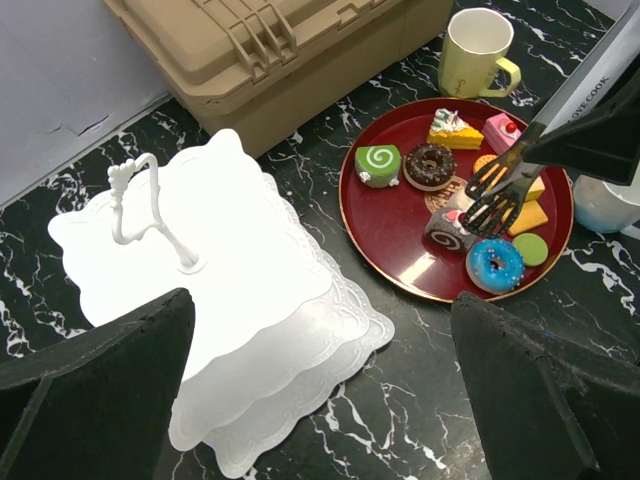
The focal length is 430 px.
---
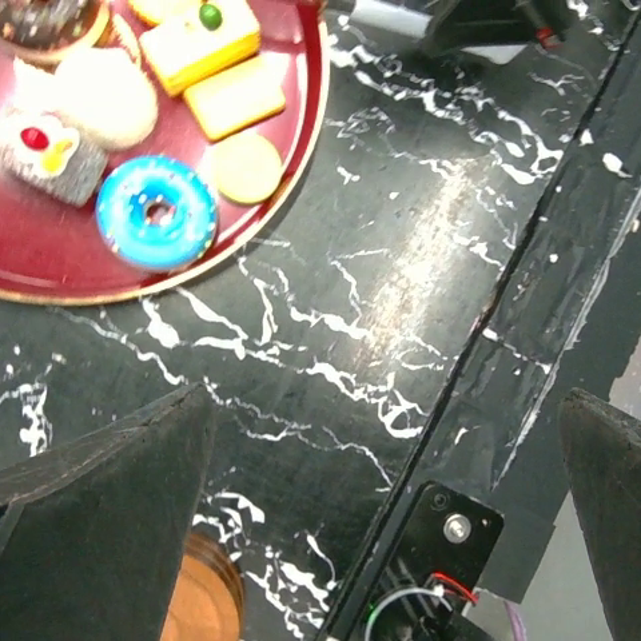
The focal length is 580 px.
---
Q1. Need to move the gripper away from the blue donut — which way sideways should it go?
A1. right

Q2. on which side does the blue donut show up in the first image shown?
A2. right

